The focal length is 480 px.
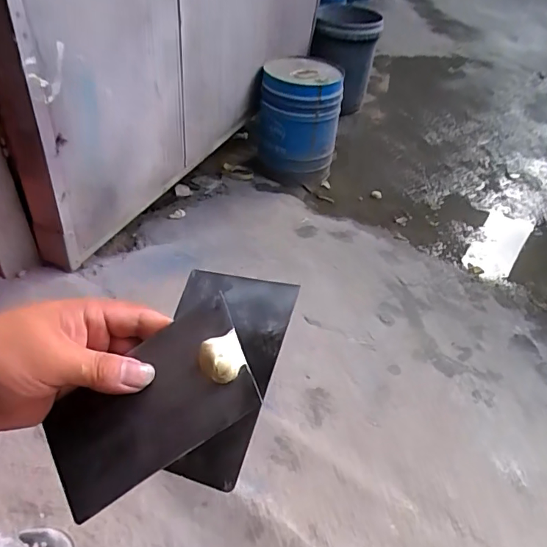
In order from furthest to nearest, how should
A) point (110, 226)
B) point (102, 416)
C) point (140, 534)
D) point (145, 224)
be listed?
point (145, 224) → point (110, 226) → point (140, 534) → point (102, 416)

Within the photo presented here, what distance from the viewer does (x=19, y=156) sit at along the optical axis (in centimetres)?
85.6

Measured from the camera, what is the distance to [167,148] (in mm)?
1213

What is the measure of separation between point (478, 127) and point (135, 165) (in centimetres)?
169.0

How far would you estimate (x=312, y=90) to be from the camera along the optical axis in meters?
1.512

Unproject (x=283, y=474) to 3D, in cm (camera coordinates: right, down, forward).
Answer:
(1.5, 30.8, 73.2)

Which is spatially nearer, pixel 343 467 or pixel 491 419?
pixel 343 467

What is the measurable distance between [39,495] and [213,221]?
92.0 cm

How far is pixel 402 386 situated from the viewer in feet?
3.019

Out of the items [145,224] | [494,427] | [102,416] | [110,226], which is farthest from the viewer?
[145,224]

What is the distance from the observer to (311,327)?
3.384 feet

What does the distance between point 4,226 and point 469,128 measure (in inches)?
77.77

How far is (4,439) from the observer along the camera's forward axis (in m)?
0.731

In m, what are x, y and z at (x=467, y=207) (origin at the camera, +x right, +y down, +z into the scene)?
(0.681, -0.231, 1.682)

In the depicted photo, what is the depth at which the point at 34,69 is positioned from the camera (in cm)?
75.5

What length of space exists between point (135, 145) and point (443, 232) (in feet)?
3.257

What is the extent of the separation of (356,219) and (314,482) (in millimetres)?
1020

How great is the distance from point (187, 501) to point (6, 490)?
256 millimetres

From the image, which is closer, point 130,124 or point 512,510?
point 512,510

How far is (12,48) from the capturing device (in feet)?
2.310

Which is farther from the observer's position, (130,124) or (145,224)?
(145,224)

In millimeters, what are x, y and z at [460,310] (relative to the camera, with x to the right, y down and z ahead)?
(482, 96, 1233)

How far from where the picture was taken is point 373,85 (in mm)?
2333
